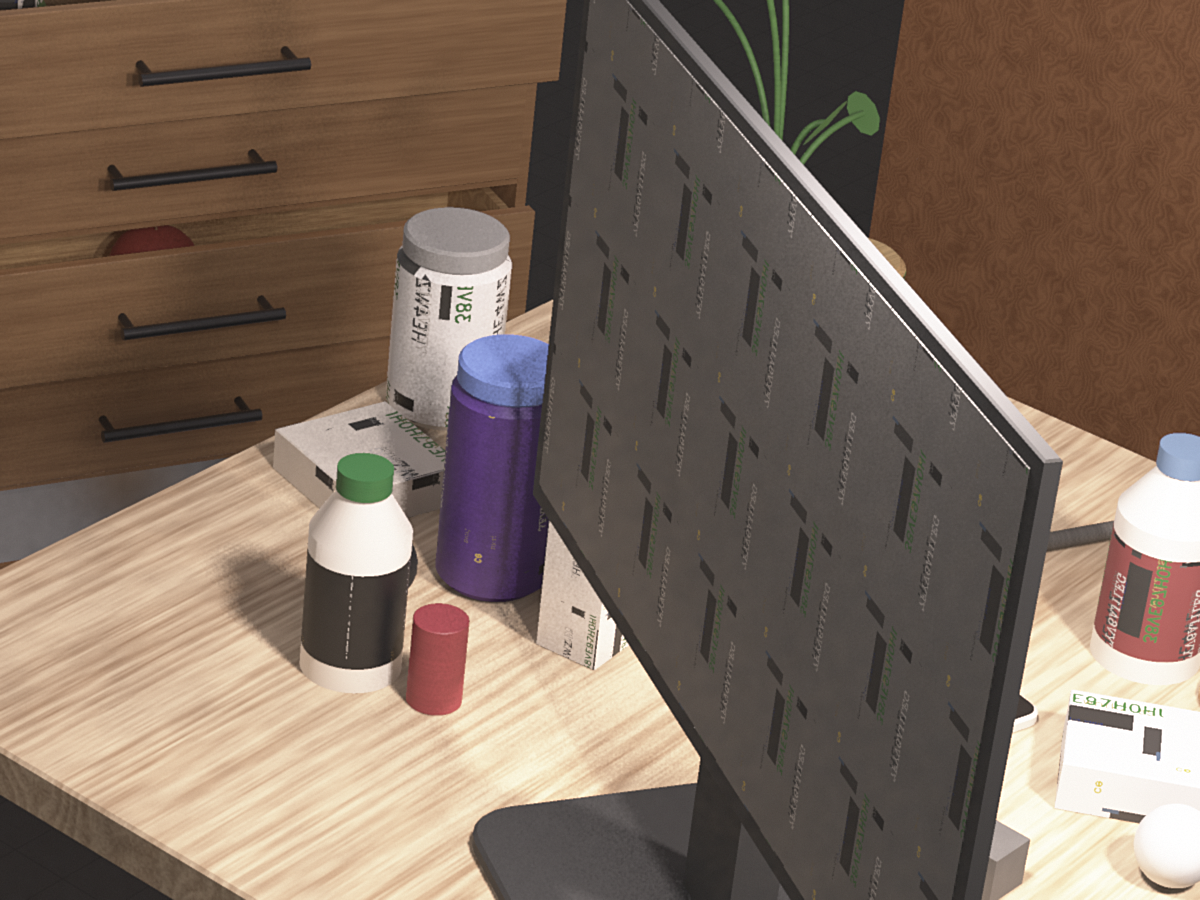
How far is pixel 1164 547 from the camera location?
199.4cm

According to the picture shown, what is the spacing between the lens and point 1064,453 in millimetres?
2259

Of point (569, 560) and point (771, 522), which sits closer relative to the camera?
point (771, 522)

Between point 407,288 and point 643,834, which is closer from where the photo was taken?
point 643,834

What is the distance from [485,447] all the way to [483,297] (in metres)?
0.193

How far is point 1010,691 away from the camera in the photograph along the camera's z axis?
4.710ft

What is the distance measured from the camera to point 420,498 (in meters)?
2.112

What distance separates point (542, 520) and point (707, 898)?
0.310 m

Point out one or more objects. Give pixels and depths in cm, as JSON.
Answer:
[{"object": "cylinder", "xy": [437, 659], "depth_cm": 192.2}]

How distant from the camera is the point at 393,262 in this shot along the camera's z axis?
3.256 meters

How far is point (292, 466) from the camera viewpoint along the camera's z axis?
212.8cm

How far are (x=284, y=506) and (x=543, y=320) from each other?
297mm

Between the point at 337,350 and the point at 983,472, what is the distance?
1937 millimetres

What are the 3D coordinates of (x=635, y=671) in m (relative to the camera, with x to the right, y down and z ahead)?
(0.019, 0.121, 1.997)

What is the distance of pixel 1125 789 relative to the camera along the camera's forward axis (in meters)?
1.909

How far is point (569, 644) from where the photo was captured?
199.6 centimetres

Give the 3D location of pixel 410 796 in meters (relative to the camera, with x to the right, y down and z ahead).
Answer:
(-0.097, 0.178, 1.875)
